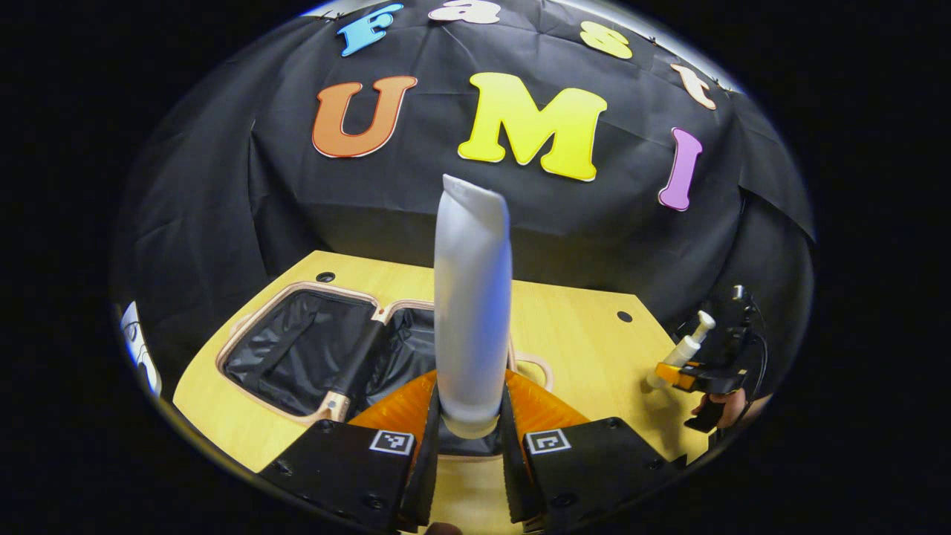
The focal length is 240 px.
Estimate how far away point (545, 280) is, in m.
0.645
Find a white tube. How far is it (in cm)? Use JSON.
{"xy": [473, 247], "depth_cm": 7.7}
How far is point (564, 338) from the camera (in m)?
0.454
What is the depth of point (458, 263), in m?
0.079
